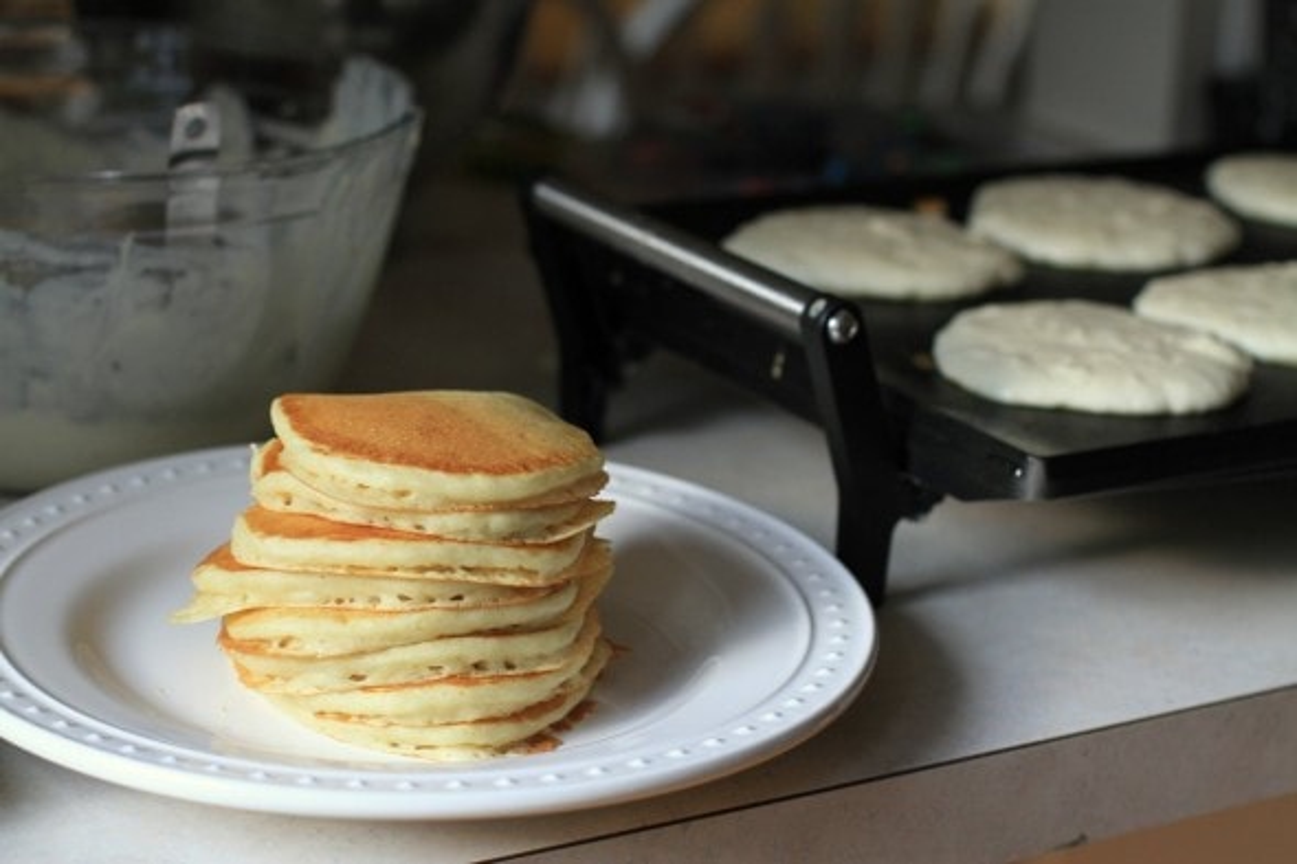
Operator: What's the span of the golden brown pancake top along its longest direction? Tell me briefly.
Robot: It measures roughly 8.9 centimeters.
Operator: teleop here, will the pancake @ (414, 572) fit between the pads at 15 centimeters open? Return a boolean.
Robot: true
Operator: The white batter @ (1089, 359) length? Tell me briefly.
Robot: That's around 10.6 centimeters.
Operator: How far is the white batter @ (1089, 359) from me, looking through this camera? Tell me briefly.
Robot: About 109.0 centimeters.
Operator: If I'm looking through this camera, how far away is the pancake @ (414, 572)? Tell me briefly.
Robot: Looks like 87.2 centimeters.
